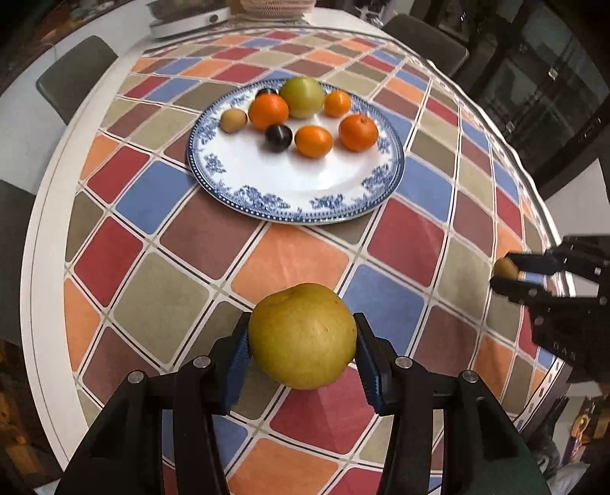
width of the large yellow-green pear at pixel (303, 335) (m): 0.045
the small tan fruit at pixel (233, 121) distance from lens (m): 0.194
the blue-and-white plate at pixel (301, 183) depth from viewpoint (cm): 19.4
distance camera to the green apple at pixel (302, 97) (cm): 19.2
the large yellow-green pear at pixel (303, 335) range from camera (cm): 8.3
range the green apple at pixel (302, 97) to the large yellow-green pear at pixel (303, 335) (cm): 21.7
